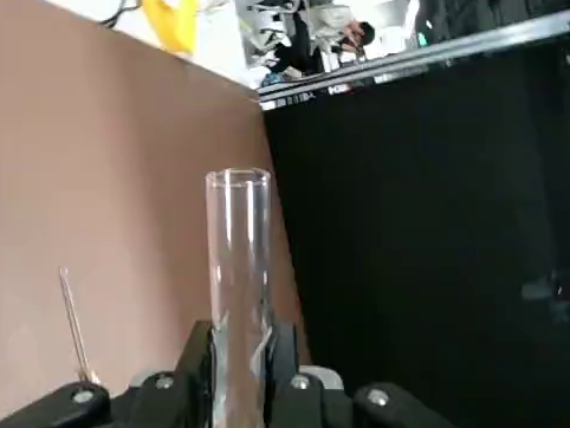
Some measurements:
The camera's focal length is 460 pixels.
Depth comparison of the surface at (278, 122) and the surface at (23, 248): the farther is the surface at (278, 122).
Depth comparison of the surface at (312, 266) and the surface at (84, 277): the farther is the surface at (312, 266).
Depth comparison of the surface at (449, 286) and the surface at (53, 378): the farther is the surface at (449, 286).
